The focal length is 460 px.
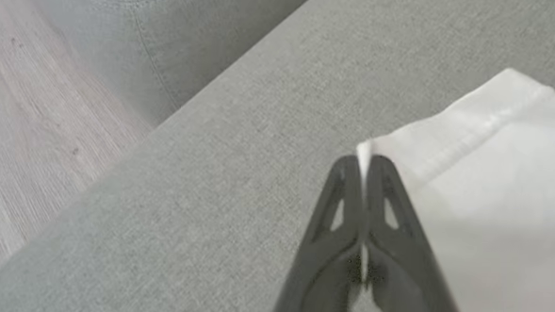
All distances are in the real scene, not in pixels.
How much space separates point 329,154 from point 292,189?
2.5 cm

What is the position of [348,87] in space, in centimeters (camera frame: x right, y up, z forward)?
(3.8, 3.7, 24.4)

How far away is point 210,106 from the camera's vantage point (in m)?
0.29

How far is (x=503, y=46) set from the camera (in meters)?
0.22

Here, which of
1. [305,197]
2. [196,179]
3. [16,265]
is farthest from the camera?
[16,265]

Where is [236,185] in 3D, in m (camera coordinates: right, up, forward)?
(-0.020, -0.014, 0.240)

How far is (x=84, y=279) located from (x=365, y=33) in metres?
0.20

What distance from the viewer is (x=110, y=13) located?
419mm

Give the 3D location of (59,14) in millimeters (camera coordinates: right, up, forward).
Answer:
(-217, 144, 498)

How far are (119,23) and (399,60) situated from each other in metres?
0.28

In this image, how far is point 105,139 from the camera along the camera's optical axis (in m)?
0.80

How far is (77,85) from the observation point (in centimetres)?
87.5

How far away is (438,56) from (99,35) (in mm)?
328

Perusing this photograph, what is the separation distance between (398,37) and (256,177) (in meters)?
0.11

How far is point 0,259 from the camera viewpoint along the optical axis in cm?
74.7

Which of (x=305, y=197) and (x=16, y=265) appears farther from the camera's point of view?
(x=16, y=265)

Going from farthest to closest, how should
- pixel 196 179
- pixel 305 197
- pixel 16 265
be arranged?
pixel 16 265
pixel 196 179
pixel 305 197

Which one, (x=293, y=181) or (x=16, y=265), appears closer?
(x=293, y=181)

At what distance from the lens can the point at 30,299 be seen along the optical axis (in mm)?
263

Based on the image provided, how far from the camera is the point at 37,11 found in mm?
1014

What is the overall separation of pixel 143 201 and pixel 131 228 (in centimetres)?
1.6

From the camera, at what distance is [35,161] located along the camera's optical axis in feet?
2.69
